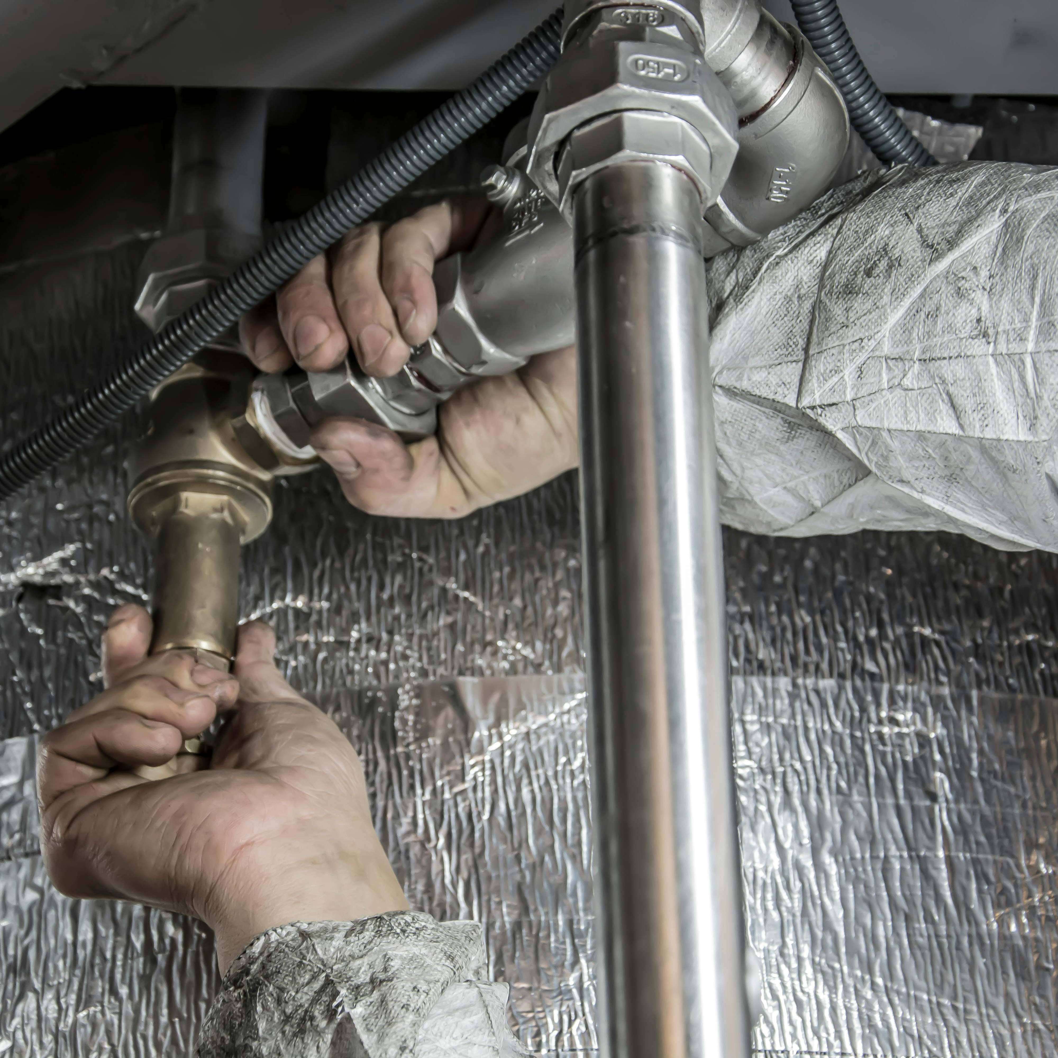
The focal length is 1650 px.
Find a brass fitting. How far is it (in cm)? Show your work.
Location: (201, 500)
Edges: (195, 652), (211, 350)
Apparent size = sqrt((211 - 195)^2 + (652 - 350)^2) = 302 px
True size: about 12.6 cm
Distance from the camera = focal length * true size / apparent size = 1650 * 12.6 / 302 = 68.8 cm
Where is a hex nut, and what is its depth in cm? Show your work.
Location: (630, 90)
Edges: (537, 105), (729, 96)
Apparent size = sqrt((729 - 537)^2 + (105 - 96)^2) = 192 px
True size: about 5.5 cm
Distance from the camera = focal length * true size / apparent size = 1650 * 5.5 / 192 = 47.3 cm
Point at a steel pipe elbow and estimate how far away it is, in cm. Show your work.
Location: (774, 127)
Edges: (767, 233), (778, 23)
Apparent size = sqrt((778 - 767)^2 + (233 - 23)^2) = 210 px
True size: about 7.2 cm
Distance from the camera = focal length * true size / apparent size = 1650 * 7.2 / 210 = 56.6 cm
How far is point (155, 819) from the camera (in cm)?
59.9
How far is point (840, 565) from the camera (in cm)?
73.5
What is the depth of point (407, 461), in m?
0.687
